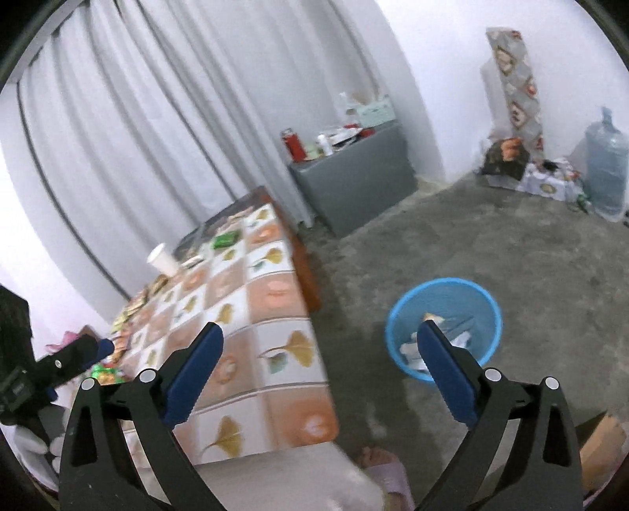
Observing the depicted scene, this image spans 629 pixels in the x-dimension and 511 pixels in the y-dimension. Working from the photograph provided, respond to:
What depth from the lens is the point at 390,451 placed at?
1.447ft

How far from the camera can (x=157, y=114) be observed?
812mm

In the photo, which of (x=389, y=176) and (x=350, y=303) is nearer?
(x=350, y=303)

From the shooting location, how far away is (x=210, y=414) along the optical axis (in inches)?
7.97

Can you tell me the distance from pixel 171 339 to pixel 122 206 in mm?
1142

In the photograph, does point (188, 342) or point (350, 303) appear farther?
point (350, 303)

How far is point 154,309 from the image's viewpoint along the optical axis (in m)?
0.487

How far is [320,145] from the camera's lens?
40.01 inches

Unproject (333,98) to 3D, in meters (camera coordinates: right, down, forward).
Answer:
(0.072, -0.913, 1.161)

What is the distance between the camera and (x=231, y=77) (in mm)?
876

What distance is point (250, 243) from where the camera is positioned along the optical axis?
0.481 metres

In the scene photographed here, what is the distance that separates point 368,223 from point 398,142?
0.451 metres

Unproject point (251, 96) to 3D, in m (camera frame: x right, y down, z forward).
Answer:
(-0.355, -0.834, 1.000)

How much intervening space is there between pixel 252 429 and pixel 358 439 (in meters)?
0.475

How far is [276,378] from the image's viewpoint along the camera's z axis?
227 millimetres

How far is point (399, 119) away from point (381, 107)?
0.612 feet

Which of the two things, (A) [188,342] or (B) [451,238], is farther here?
(B) [451,238]

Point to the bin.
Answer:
(444,326)
